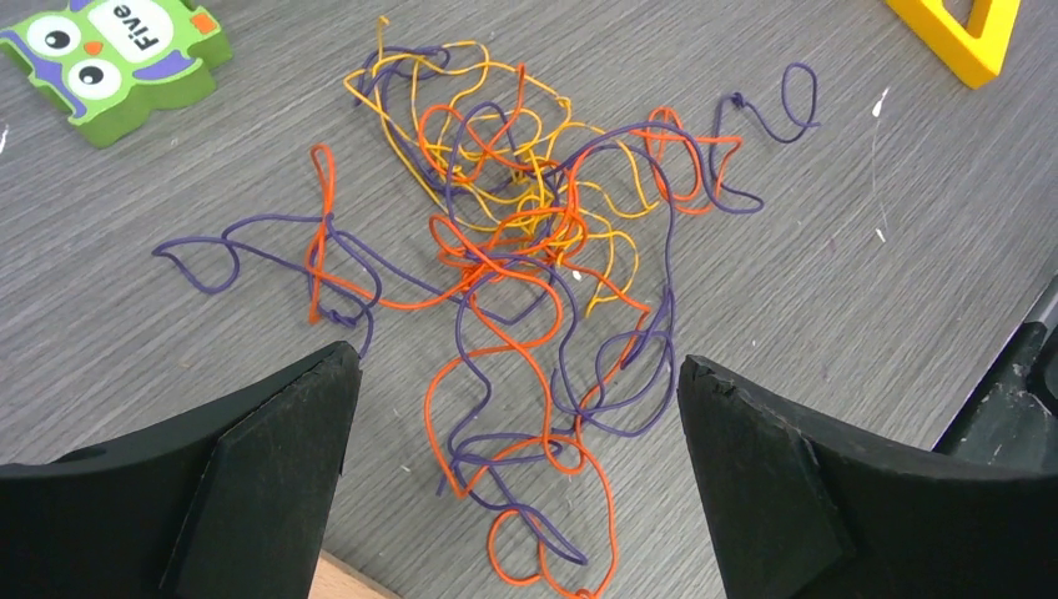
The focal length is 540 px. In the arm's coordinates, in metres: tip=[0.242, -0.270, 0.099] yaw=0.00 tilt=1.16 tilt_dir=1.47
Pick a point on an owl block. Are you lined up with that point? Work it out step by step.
Owl block: at (119, 56)
Going straight down, the gripper lands at: (477, 398)
Gap right in the picture ≈ -0.149 m
Gap up in the picture ≈ 0.129 m
Picture right, in the arm's axes = (cos(yaw), sin(yaw)) = (cos(0.00), sin(0.00)) = (1.000, 0.000)
Picture up, in the arm's axes = (-sin(yaw), cos(yaw)) = (0.000, 1.000)
Move = gap right × picture right + gap up × picture up = -0.149 × (1.000, 0.000) + 0.129 × (0.000, 1.000) = (-0.149, 0.129) m
Goal = tip + move = (0.242, -0.270) + (-0.149, 0.129) = (0.093, -0.141) m
Length of the move = √((-0.149)² + 0.129²) = 0.197 m
Lined up (within 0.02 m)? 0.197 ≥ 0.02, so no
